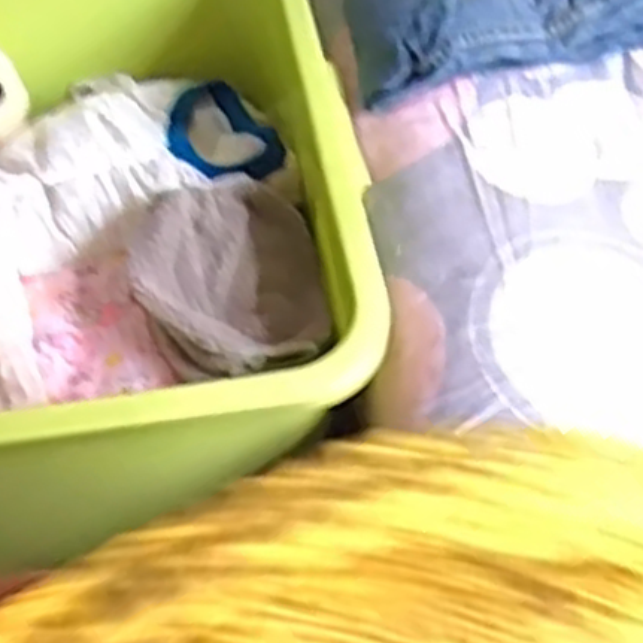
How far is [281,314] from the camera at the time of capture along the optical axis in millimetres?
750

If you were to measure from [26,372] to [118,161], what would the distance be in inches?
8.87

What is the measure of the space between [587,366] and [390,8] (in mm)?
311

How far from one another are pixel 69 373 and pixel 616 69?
46.8 centimetres

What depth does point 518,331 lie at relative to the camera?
2.224 feet

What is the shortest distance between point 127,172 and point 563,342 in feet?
1.26

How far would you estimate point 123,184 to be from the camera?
0.85 metres

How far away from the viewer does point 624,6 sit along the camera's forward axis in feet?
2.61

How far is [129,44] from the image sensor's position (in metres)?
0.95

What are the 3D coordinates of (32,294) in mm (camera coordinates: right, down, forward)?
(-232, -22, 819)

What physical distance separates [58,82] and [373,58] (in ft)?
1.05

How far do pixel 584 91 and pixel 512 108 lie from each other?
54 millimetres

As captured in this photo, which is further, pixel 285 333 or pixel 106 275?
pixel 106 275

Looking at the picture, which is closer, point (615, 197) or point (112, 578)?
point (112, 578)

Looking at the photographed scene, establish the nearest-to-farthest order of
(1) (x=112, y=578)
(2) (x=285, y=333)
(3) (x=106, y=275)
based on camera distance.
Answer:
(1) (x=112, y=578)
(2) (x=285, y=333)
(3) (x=106, y=275)

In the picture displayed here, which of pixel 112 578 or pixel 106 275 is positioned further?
pixel 106 275

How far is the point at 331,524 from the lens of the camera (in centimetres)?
26.8

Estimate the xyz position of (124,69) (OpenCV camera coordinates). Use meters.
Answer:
(-0.183, -0.231, 0.972)

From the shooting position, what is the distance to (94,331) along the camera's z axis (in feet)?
2.61

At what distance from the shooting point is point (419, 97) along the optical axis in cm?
79.9

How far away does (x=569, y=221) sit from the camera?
0.73 metres

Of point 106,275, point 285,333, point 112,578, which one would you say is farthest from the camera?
point 106,275

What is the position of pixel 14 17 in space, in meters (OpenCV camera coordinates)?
(-0.271, -0.266, 0.921)
